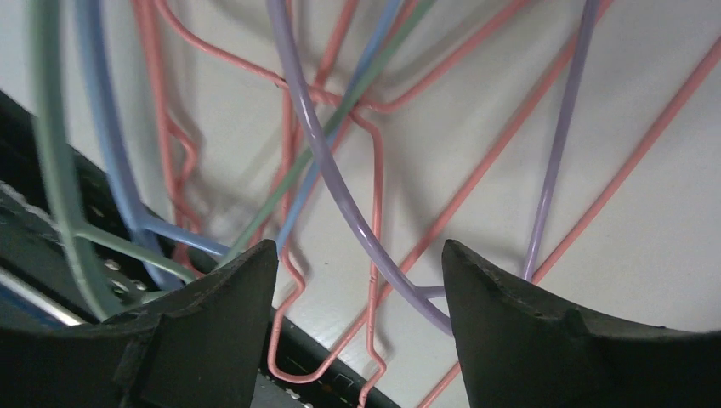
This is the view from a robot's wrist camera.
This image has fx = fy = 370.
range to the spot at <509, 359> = 0.081 m
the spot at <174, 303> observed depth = 0.084 m
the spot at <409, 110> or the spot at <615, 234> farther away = The spot at <615, 234>
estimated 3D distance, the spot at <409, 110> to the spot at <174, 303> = 0.122 m
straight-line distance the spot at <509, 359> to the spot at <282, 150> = 0.129 m
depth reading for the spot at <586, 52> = 0.155 m
